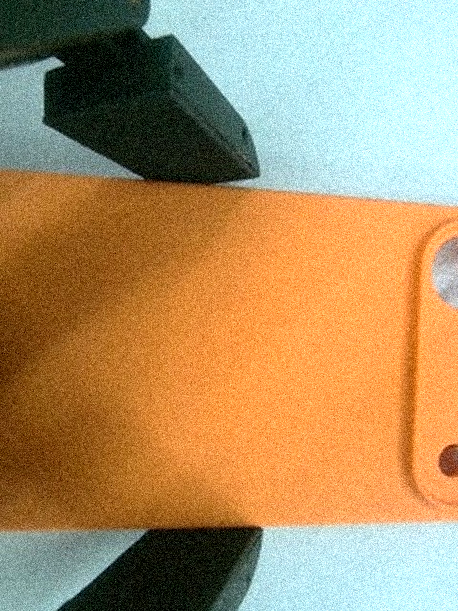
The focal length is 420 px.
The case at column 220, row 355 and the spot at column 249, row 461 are 22 millimeters apart.
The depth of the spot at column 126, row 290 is 81 millimeters.
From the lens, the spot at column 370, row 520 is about 86 millimeters away.
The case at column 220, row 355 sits 83 millimeters from the camera.
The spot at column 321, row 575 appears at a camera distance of 101 millimeters.
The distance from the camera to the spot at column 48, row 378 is 80 millimeters.
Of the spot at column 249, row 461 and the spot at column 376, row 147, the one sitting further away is the spot at column 376, row 147.
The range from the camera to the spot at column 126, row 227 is 82 millimeters.
